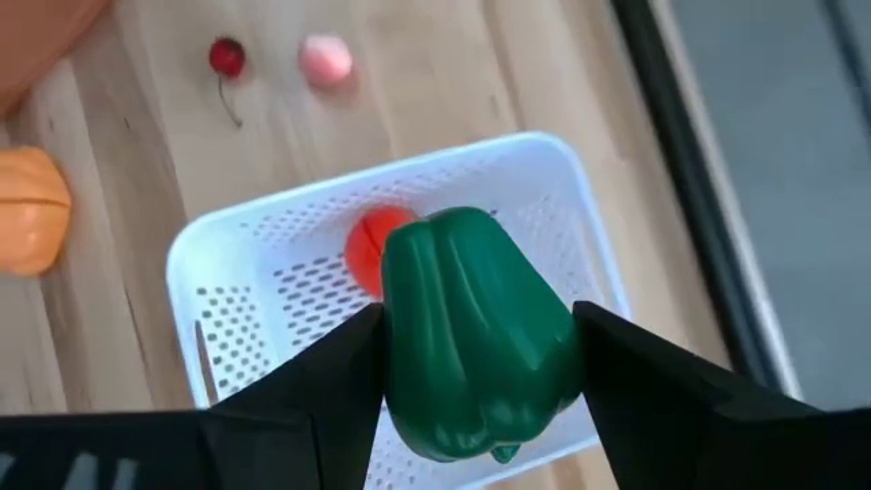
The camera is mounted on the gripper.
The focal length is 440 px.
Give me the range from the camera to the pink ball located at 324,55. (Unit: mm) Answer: 267 millimeters
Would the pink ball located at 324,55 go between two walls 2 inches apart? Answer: yes
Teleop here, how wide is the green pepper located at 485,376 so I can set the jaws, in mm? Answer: 40 millimeters
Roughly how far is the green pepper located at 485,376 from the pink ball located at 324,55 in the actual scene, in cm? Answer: 24.3 centimeters
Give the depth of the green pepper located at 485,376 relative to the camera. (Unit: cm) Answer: 8.7 centimeters
